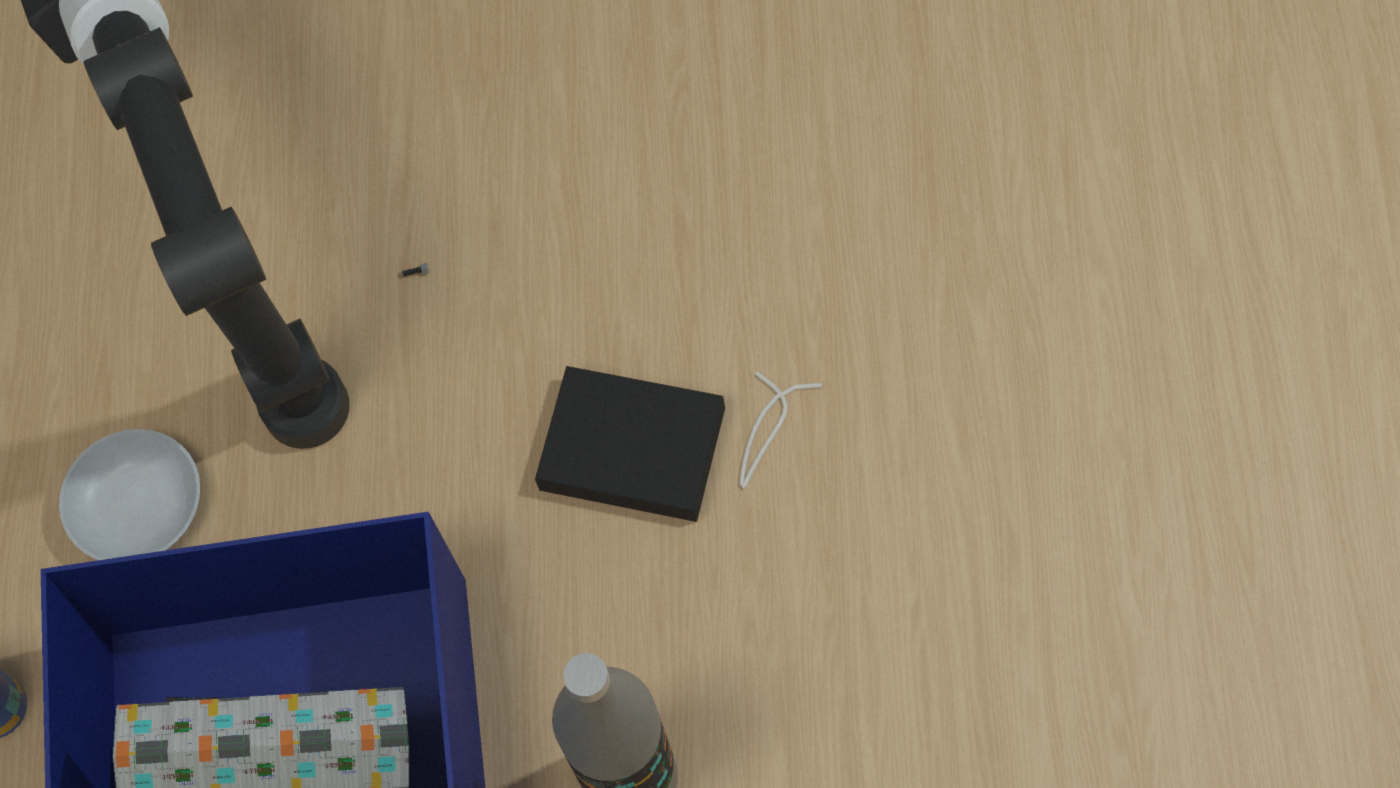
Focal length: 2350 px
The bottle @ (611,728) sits 5.4 feet from the camera.
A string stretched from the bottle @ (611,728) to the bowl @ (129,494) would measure 1.8 feet.
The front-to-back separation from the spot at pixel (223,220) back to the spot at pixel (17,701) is 0.9 feet.
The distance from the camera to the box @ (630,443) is 6.4 feet.
